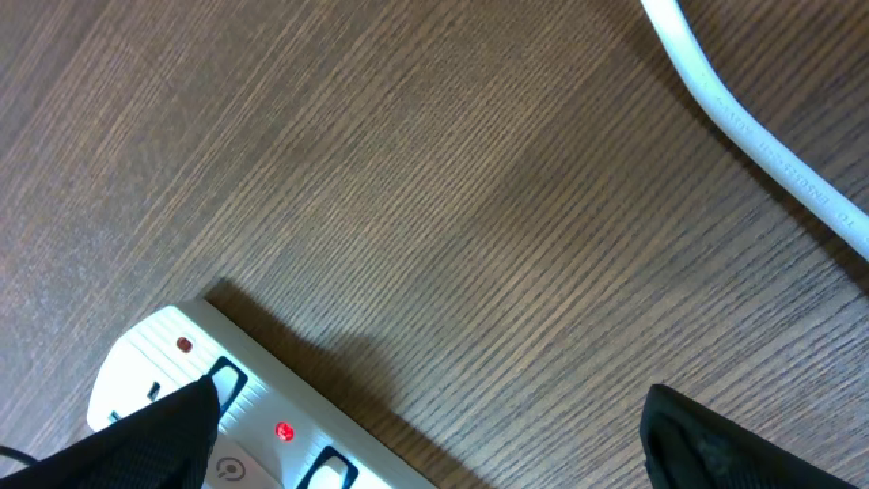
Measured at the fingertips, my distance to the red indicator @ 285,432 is 0.088 m.
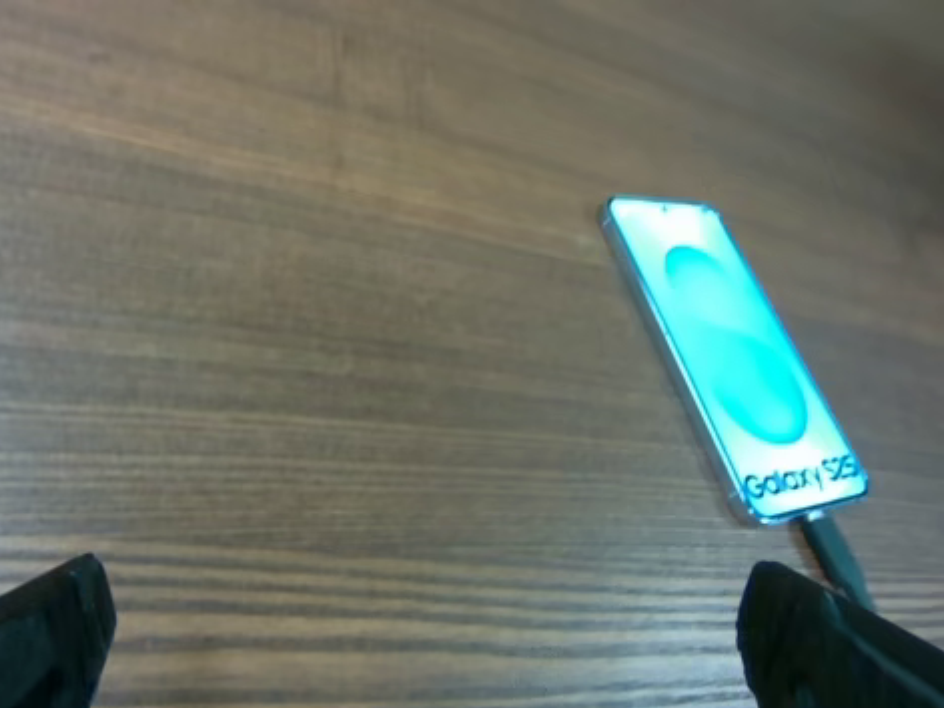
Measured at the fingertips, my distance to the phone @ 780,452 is 0.196 m.
